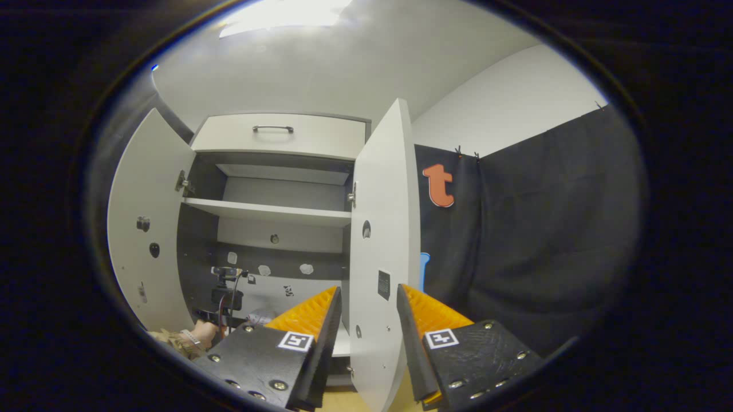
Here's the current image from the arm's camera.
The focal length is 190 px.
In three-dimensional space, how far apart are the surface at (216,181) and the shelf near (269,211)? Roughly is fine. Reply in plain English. About 14 inches, straight-line.
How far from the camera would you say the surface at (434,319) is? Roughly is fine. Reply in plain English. Roughly 3 inches from the viewpoint.
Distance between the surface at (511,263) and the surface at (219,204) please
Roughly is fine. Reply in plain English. It's about 48 inches.
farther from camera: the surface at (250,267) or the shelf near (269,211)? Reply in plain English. That's the surface at (250,267).
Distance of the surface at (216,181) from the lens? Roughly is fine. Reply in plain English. 19 inches, roughly.
